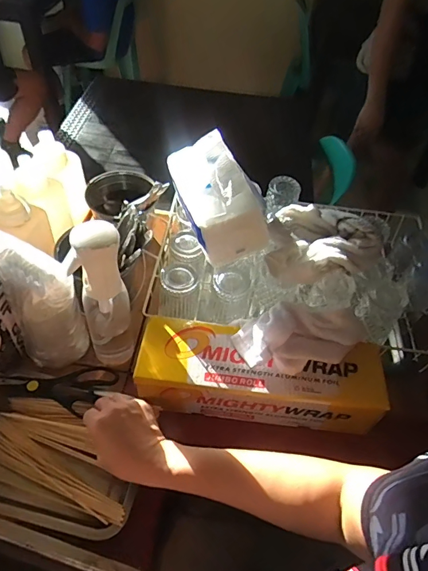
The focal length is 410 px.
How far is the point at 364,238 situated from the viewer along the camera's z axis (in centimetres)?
64.5

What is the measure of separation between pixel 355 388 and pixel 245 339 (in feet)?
0.560

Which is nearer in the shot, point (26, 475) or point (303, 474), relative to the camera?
point (303, 474)

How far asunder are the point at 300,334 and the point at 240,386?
4.74 inches

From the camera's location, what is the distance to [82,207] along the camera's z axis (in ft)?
2.724

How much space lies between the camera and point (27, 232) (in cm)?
66.6

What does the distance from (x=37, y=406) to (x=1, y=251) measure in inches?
9.36

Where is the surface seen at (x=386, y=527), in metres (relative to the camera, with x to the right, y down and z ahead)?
(0.132, 0.184, 0.315)

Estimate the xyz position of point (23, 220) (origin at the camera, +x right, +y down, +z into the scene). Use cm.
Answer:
(-30.1, -10.3, 65.4)

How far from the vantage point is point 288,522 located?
42.4 cm

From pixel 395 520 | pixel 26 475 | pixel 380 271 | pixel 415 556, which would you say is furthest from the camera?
pixel 380 271

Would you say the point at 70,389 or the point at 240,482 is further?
the point at 70,389

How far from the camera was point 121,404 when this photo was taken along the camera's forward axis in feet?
1.641

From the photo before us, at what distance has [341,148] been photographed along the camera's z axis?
4.496 ft

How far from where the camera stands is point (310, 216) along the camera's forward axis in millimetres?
668

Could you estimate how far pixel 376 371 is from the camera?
0.611 metres

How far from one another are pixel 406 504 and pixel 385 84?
1601mm

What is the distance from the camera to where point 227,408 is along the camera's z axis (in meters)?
0.634

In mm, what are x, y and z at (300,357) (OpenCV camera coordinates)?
(125, 104, 598)

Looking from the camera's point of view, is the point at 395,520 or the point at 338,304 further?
the point at 338,304

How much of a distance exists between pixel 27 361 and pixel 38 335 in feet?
0.315

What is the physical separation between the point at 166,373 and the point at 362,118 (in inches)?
56.41

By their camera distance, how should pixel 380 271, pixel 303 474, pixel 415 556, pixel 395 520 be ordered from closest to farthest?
pixel 415 556
pixel 395 520
pixel 303 474
pixel 380 271
